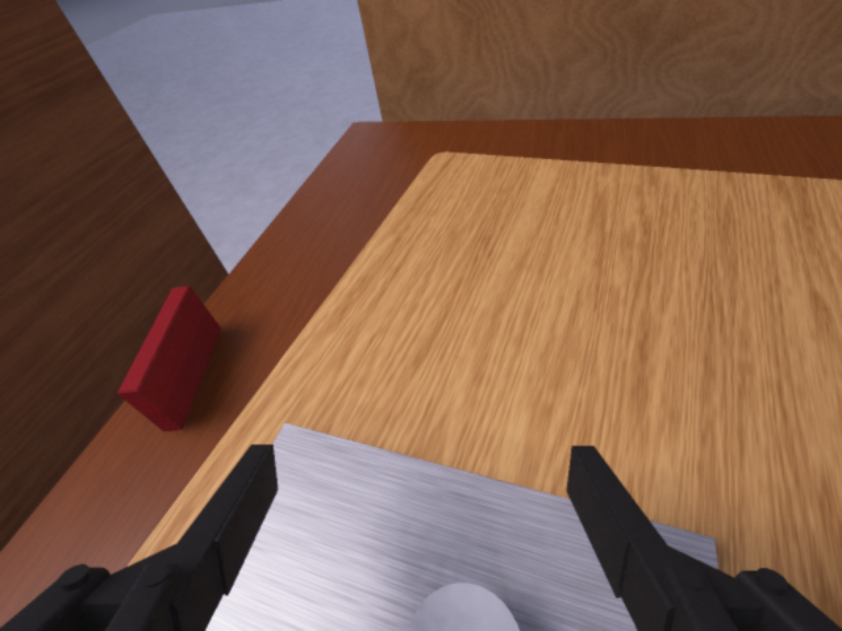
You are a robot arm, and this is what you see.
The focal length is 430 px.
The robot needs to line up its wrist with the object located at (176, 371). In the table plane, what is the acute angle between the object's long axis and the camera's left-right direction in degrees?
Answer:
89
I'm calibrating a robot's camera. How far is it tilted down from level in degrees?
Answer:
47
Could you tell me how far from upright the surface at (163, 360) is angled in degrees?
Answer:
0
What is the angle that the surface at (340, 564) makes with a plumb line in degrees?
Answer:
90
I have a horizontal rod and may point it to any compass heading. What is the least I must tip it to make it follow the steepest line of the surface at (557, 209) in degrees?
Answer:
0
